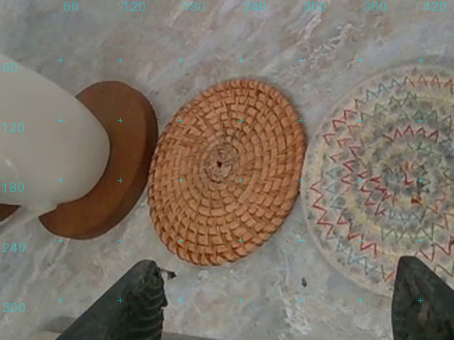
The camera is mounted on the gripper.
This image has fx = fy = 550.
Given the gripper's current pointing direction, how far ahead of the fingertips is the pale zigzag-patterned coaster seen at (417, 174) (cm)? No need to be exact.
about 13 cm

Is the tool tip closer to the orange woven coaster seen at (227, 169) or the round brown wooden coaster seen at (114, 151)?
the orange woven coaster

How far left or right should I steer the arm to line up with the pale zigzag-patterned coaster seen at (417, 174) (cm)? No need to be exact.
right 6 cm

